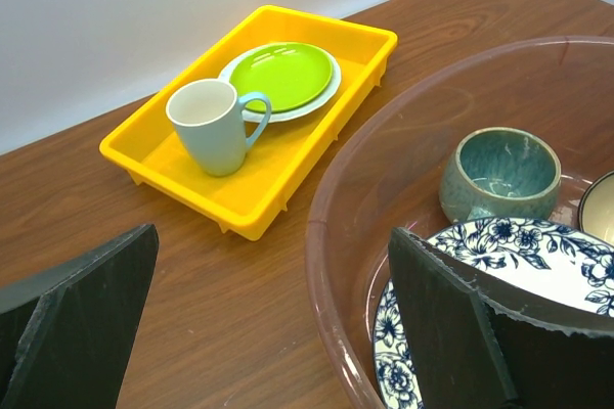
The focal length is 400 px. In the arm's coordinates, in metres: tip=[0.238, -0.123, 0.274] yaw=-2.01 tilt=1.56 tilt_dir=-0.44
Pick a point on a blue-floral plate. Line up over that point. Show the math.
Blue-floral plate: pixel (560, 264)
Where the gripper would land: (323, 395)
Gap right in the image ≈ 0.198 m
Gap up in the image ≈ 0.070 m
Image right, in the arm's axes = (cos(yaw), sin(yaw)) = (cos(-2.01), sin(-2.01)) = (-0.425, -0.905)
Image up, in the arm's axes = (-sin(yaw), cos(yaw)) = (0.905, -0.425)
Move = gap right × image right + gap up × image up = 0.198 × (-0.425, -0.905) + 0.070 × (0.905, -0.425) = (-0.021, -0.209) m
Goal = tip + move = (0.238, -0.123) + (-0.021, -0.209) = (0.217, -0.332) m
Length of the move = √((-0.021)² + (-0.209)²) = 0.210 m
Lined up before moving (within 0.02 m)? 0.210 ≥ 0.02, so no
